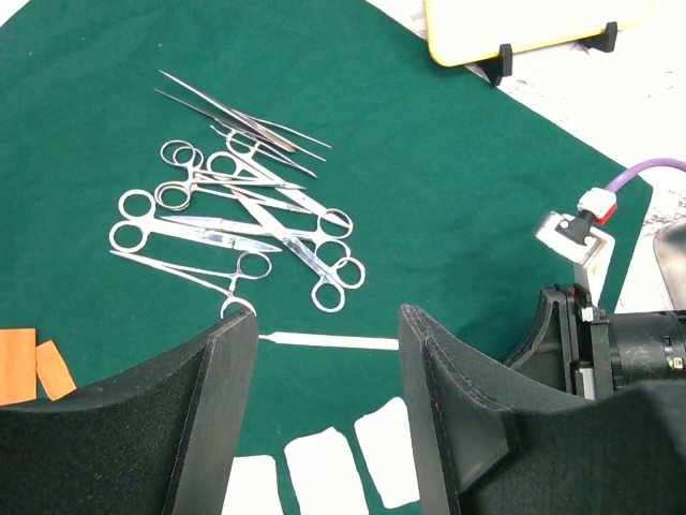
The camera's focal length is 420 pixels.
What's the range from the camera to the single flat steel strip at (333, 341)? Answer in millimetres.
349
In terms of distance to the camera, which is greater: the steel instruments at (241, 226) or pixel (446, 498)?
steel instruments at (241, 226)
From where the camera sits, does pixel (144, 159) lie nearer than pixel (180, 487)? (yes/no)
No.
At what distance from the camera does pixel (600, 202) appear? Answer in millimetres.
282
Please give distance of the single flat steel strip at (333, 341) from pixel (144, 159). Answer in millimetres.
221
